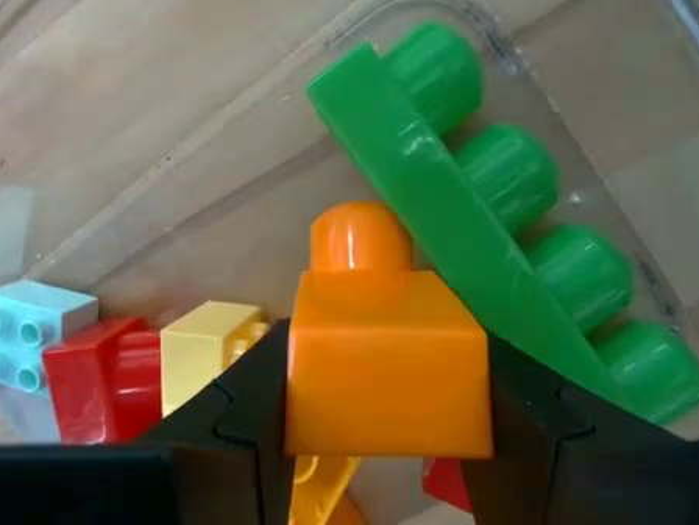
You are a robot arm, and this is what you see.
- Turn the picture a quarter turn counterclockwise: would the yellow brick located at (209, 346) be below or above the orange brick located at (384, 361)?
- Below.
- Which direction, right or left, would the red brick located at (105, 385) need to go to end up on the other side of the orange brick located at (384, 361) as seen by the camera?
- Right.
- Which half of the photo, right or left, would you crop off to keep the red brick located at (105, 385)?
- Right.
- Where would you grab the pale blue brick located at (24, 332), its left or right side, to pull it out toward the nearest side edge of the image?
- Left.
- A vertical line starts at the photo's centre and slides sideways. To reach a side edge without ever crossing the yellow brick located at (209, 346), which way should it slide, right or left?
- Right.
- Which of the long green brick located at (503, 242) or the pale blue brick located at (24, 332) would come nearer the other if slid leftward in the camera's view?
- The long green brick.
